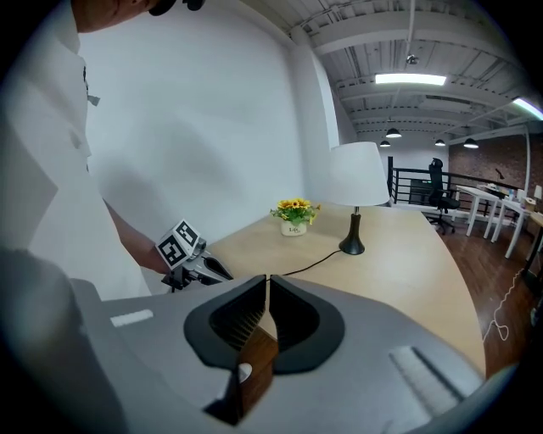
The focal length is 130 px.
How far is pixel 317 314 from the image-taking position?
60mm

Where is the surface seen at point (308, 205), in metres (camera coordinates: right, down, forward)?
(0.156, -0.038, 0.541)

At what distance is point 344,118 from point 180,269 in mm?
4960

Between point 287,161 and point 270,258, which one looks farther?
point 287,161

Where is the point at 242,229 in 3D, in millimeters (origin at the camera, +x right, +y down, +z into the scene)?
(-176, 88, 737)

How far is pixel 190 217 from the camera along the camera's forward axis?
52.8 centimetres

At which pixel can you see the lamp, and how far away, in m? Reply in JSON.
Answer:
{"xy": [356, 178], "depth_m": 0.303}

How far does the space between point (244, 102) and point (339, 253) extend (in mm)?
970

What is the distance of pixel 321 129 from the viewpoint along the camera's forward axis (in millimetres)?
1106

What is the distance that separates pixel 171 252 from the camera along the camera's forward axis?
0.21m

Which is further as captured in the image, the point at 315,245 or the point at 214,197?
the point at 214,197

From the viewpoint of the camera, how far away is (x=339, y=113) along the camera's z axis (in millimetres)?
2864

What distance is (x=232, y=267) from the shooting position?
0.43 metres

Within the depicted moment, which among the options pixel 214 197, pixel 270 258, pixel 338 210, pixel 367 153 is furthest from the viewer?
pixel 338 210

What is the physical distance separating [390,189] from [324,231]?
407.3cm

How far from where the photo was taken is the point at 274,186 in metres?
0.95

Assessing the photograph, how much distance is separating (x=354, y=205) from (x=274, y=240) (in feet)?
1.20

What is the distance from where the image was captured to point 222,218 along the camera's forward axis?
65.7 centimetres
